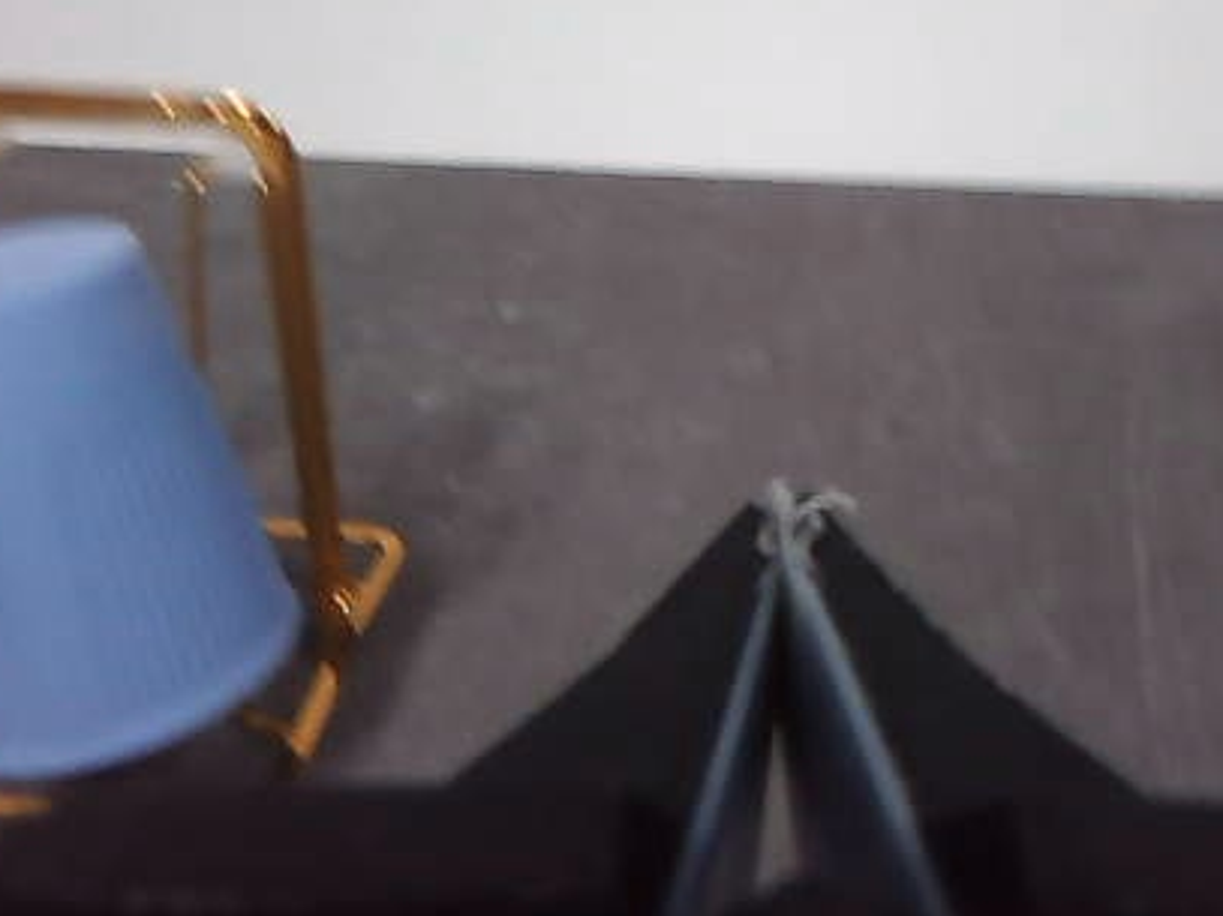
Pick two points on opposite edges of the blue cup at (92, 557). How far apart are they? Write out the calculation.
Physical size ~ 12.3 cm
Edge pixels: (19, 227), (136, 755)
Apparent size = sqrt((136 - 19)**2 + (755 - 227)**2) = 541 px
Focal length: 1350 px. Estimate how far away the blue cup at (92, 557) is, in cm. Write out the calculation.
Depth = focal length * physical size / apparent size = 1350 * 12.3 / 541 = 30.7 cm
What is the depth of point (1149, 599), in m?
0.443
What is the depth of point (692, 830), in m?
0.079
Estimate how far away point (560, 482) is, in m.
0.488
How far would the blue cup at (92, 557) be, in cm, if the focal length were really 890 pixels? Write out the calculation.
Depth = focal length * physical size / apparent size = 890 * 12.3 / 541 = 20.2 cm
